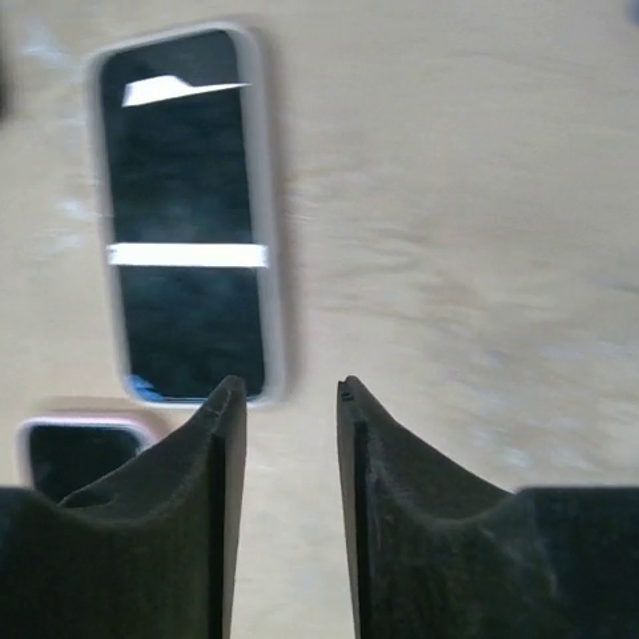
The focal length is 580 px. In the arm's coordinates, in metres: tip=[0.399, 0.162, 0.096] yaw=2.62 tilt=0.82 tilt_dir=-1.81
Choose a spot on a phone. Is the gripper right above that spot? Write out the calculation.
Phone: at (176, 93)
Going straight down, the gripper lands at: (357, 342)
Error right in the image ≈ -0.073 m
Error up in the image ≈ 0.100 m
Image right, in the arm's axes = (cos(yaw), sin(yaw)) = (cos(2.62), sin(2.62)) = (-0.867, 0.498)
Image up, in the arm's axes = (-sin(yaw), cos(yaw)) = (-0.498, -0.867)
Move = error right * image right + error up * image up = -0.073 * (-0.867, 0.498) + 0.100 * (-0.498, -0.867) = (0.013, -0.123) m
Target = tip + move = (0.399, 0.162) + (0.013, -0.123) = (0.412, 0.039) m
Length of the move = sqrt(0.013^2 + (-0.123)^2) = 0.124 m
Lined up (within 0.02 m)? 0.124 >= 0.02, so no
